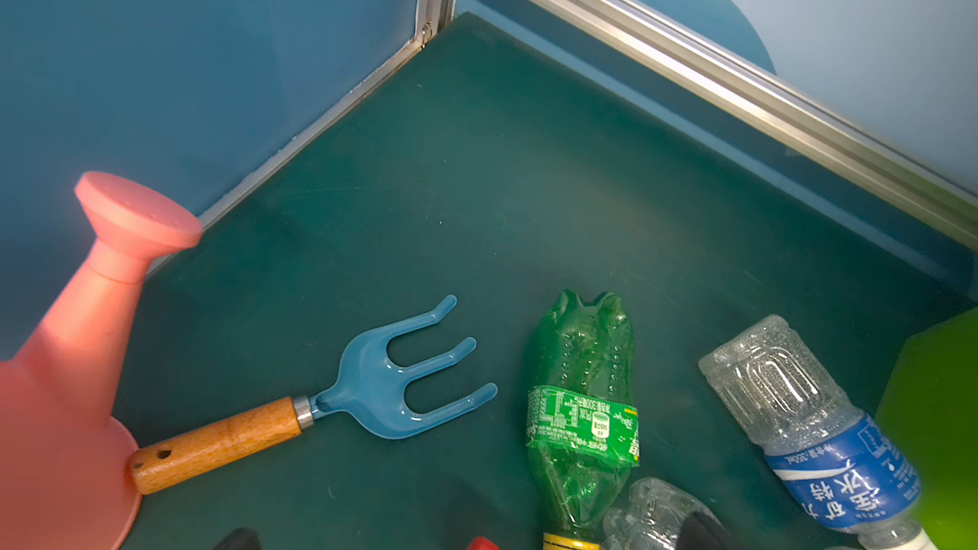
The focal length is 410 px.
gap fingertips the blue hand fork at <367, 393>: 0.170 metres
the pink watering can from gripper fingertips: 0.162 metres
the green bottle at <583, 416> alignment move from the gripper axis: right 0.073 metres / down 0.077 metres
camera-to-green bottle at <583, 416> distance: 0.243 metres
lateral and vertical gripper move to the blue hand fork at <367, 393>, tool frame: left 0.057 metres / down 0.073 metres
